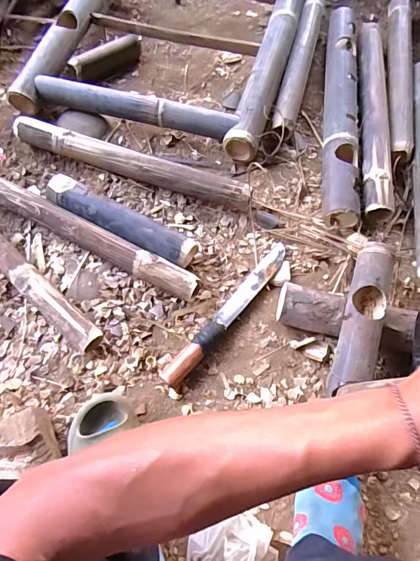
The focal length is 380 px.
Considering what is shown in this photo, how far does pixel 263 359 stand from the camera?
677mm

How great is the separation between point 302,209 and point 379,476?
0.505 meters

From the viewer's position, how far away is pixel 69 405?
64.5 cm

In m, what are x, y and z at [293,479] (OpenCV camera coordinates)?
(0.046, 0.110, 0.210)

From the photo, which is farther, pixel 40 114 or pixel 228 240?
pixel 40 114

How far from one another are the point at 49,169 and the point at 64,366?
1.506 ft

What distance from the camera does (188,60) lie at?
1.004 m

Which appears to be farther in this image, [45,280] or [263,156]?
[263,156]

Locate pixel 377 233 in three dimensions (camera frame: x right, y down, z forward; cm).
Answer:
(33.8, -9.5, 76.8)

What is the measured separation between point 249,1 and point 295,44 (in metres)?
0.278

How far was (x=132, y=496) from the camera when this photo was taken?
210mm

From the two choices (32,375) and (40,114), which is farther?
(40,114)

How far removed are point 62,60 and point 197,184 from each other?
518 mm

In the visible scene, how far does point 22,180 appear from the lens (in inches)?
33.28

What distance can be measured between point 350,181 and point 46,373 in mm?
676

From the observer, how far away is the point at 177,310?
70.7cm

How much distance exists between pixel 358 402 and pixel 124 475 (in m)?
0.142

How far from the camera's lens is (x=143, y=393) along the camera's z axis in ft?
2.144

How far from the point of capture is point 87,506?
20.6 centimetres

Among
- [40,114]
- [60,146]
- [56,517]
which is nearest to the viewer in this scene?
[56,517]

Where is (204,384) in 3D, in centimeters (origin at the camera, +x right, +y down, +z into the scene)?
(-1.0, 18.2, 66.2)

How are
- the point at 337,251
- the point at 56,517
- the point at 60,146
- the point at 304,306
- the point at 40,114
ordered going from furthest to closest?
the point at 40,114 → the point at 60,146 → the point at 337,251 → the point at 304,306 → the point at 56,517

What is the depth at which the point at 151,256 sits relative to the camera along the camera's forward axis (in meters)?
0.705
